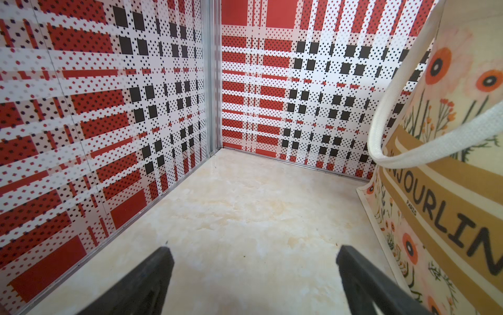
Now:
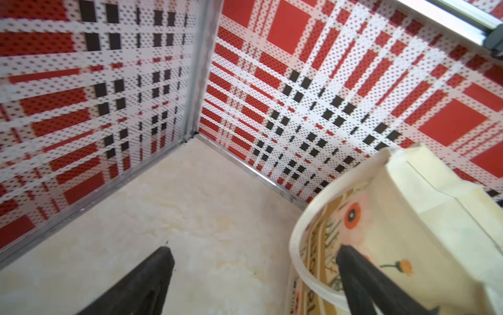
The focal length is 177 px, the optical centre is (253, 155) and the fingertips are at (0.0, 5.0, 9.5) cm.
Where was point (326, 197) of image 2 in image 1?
[385, 110]
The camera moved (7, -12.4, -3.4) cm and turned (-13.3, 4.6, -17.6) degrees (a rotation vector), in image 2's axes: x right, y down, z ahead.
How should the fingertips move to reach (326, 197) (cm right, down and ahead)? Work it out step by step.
Same point in image 1: (385, 110)
Lens distortion: small
Corrected for the turn = (385, 110) rotated by (13.3, -4.6, 17.6) degrees = (385, 109)
Disparity in y = 109 - 197 = -88 px
Pixels from centre = 109 - 155 = -46 px
Depth = (focal length * move down - pixels from centre * move ahead) / disparity = (177 * (-12.4) - (-46) * (-3.4)) / (-88) = (-2194.8 - 156.4) / (-88) = -2351.2 / (-88) = 26.7 cm
Right of the camera ~ 10.9 cm
Down from the camera ~ 5.9 cm
From the fingertips = (right, down, depth) - fingertips = (10.9, 5.9, 26.7) - (0.0, 5.0, 9.5) = (10.9, 0.9, 17.2) cm
Between the fingers? no
